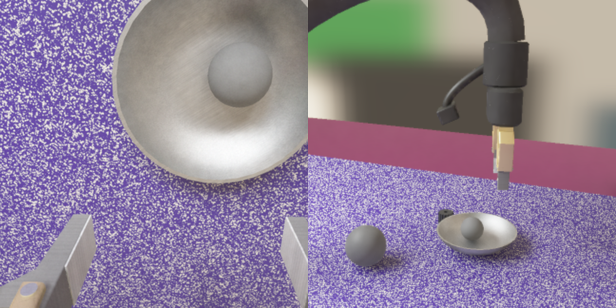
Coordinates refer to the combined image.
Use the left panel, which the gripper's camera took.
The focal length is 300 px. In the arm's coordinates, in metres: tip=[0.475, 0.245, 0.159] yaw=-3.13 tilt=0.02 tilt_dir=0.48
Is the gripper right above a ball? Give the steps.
Ball: pixel (240, 75)
Where the gripper would land: (190, 125)
Gap right in the image ~ 0.030 m
Gap up in the image ~ 0.048 m
Image right, in the arm's axes = (cos(yaw), sin(yaw)) = (cos(-3.13), sin(-3.13)) = (-1.000, -0.012)
Image up, in the arm's axes = (-sin(yaw), cos(yaw)) = (0.012, -1.000)
Move = gap right * image right + gap up * image up = 0.030 * (-1.000, -0.012) + 0.048 * (0.012, -1.000) = (-0.029, -0.048) m
New position = tip + move = (0.475, 0.245) + (-0.029, -0.048) = (0.446, 0.197) m
Length of the move = sqrt((-0.029)**2 + (-0.048)**2) = 0.056 m
Lined up (within 0.02 m)? 0.056 >= 0.02, so no
